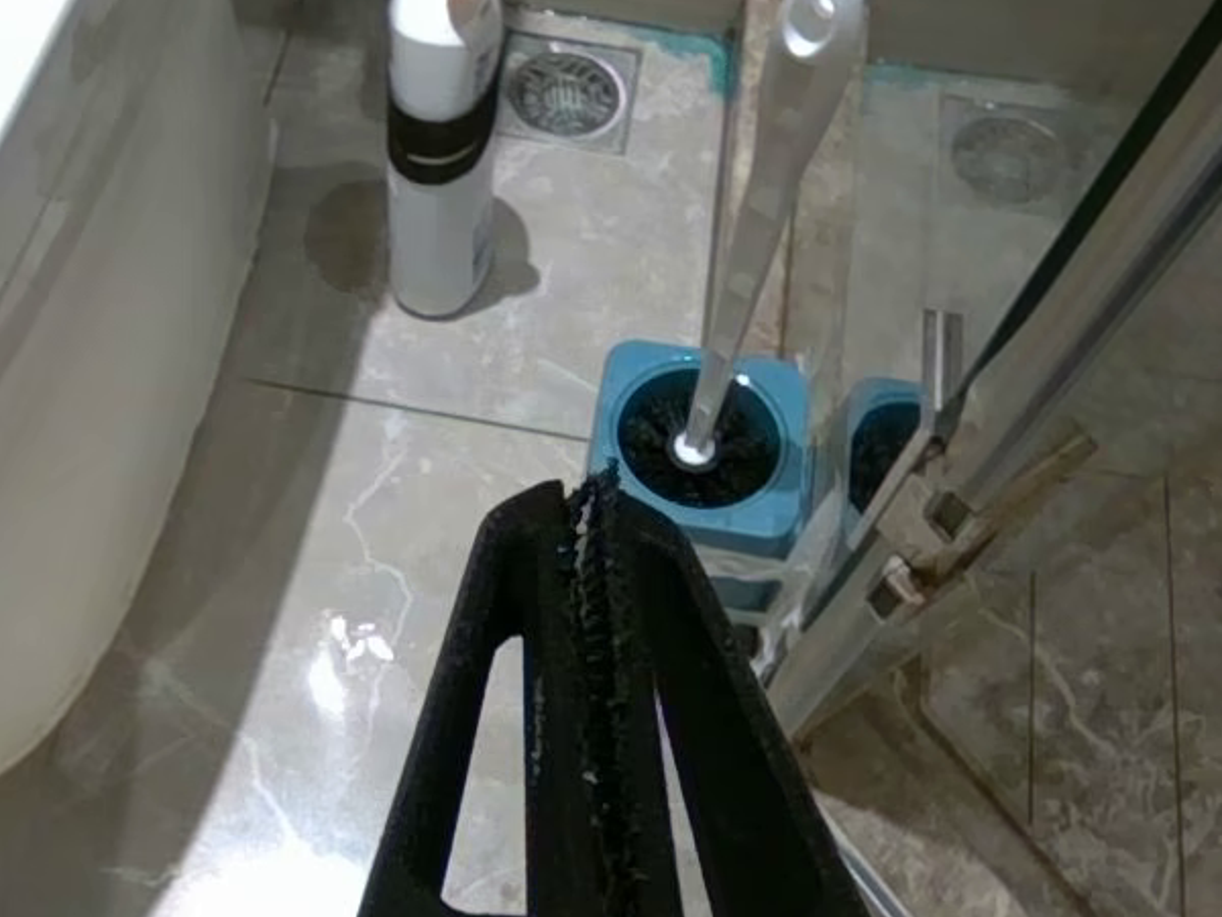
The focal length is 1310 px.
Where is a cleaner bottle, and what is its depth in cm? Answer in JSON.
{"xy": [445, 13], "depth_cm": 64.5}
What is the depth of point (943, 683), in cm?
72.7
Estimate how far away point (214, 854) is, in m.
0.711
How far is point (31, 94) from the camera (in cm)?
41.0
